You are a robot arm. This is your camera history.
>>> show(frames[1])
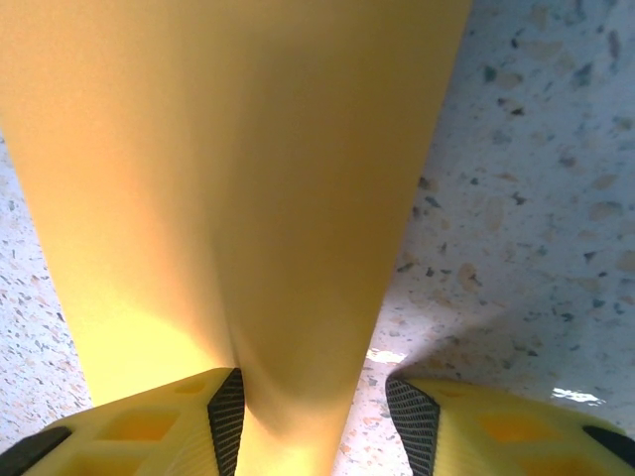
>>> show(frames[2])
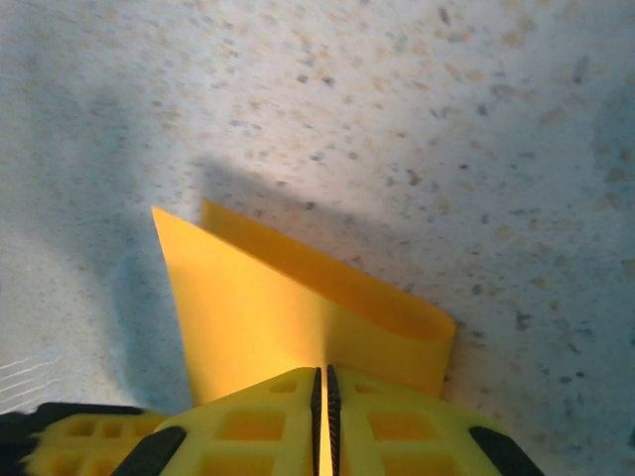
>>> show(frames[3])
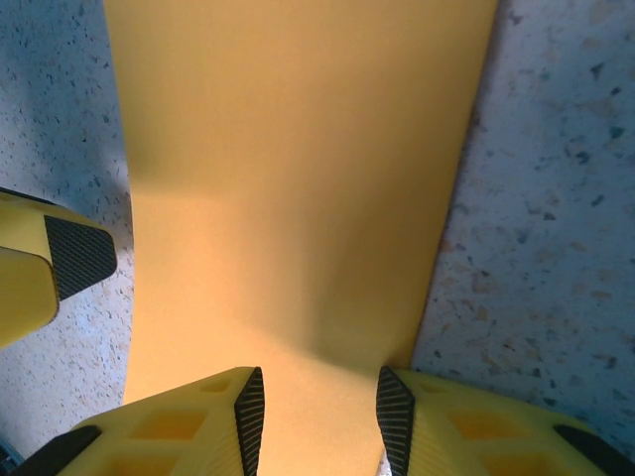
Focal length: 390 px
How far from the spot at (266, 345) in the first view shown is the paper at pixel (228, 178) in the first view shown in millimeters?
40 millimeters.
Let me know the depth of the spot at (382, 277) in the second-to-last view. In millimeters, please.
94 millimeters.
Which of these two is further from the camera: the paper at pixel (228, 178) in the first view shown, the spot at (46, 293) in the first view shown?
The spot at (46, 293) in the first view shown.
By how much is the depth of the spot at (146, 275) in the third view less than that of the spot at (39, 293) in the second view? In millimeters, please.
158 millimeters.
